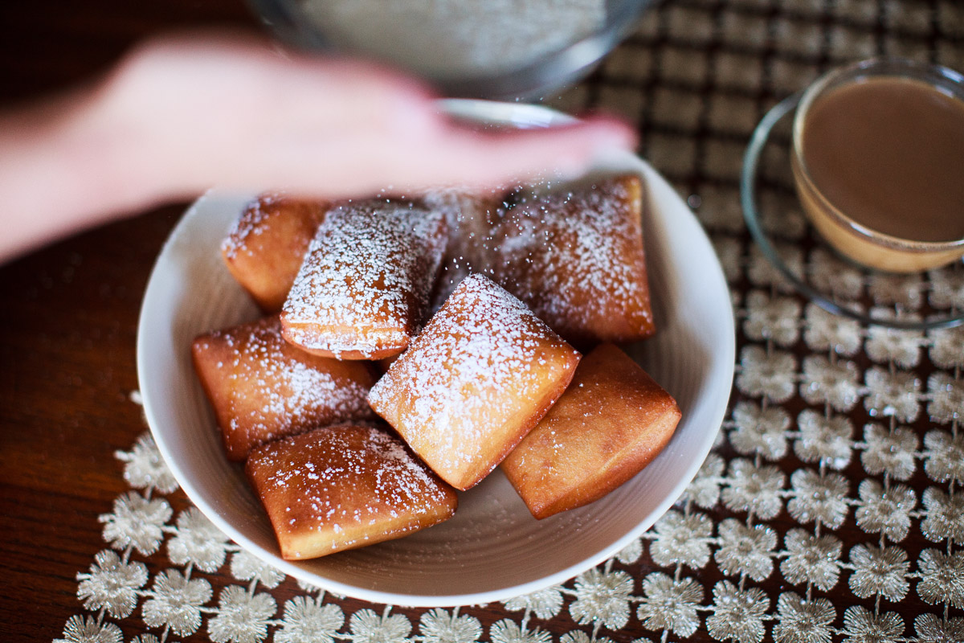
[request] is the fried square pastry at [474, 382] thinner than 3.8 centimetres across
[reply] no
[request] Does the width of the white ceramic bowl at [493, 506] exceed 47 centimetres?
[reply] no
